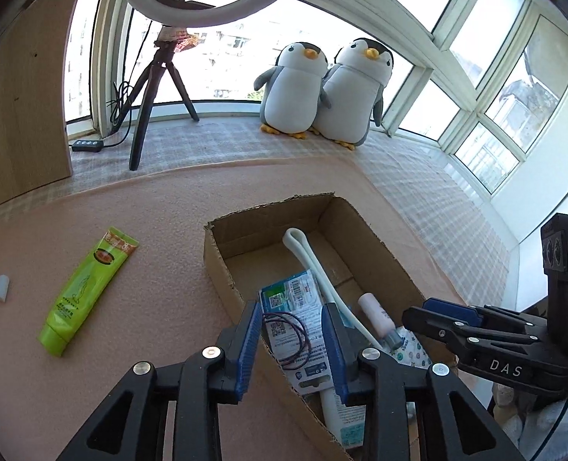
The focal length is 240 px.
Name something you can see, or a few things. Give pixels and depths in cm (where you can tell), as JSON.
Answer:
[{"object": "purple hair tie", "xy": [290, 340]}, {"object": "printed packet", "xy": [298, 310], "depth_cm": 20.0}, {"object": "small white cap", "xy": [1, 287]}, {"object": "green tube", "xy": [86, 290]}]

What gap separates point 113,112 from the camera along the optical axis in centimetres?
28.8

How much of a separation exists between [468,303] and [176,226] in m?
0.515

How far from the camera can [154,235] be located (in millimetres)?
240

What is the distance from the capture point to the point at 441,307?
0.549 ft

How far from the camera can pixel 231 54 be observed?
39.3cm

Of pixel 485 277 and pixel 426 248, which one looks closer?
pixel 426 248

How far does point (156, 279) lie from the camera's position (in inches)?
8.23

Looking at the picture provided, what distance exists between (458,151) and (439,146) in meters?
0.163

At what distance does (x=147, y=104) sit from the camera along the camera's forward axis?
0.875 ft

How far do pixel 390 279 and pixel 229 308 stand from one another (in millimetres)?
177

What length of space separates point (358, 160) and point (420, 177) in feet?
0.866

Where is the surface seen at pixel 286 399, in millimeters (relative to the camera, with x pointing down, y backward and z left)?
(133, -153, -1)

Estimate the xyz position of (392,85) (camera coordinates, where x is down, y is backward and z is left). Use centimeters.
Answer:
(-52.4, -66.8, -37.9)

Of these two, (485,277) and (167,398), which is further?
(485,277)

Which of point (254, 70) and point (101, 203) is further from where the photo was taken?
point (254, 70)

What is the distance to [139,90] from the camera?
11.21 inches

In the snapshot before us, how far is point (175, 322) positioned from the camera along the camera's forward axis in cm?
19.0
